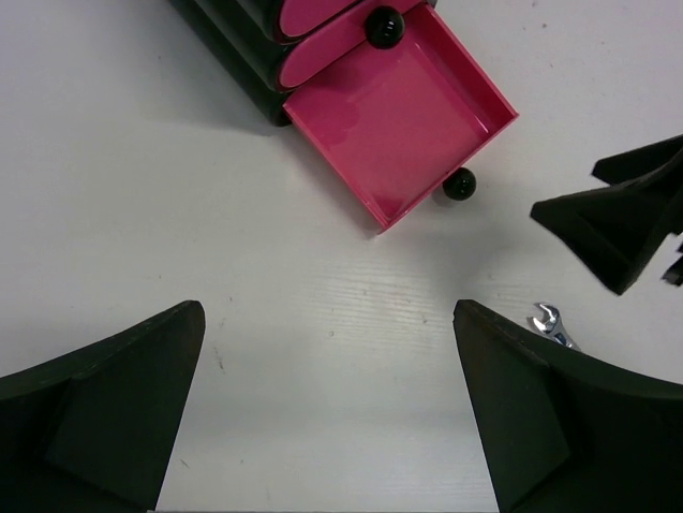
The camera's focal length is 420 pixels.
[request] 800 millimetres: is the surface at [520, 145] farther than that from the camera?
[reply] No.
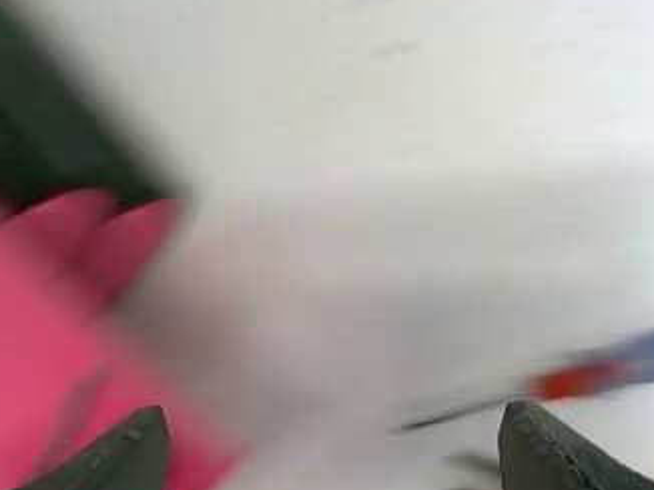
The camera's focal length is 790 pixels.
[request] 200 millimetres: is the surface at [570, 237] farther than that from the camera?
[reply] Yes.
